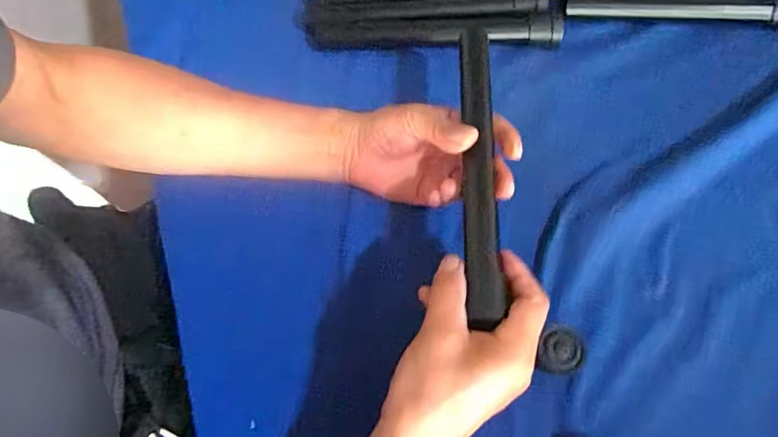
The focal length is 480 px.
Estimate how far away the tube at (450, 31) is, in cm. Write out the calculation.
Edges: (305, 35), (564, 31)
Physical size ≈ 26.1 cm
Size in pixels = sqrt((564 - 305)^2 + (35 - 31)^2) = 259 px
Depth = focal length * physical size / size in pixels = 480 * 26.1 / 259 = 48.4 cm
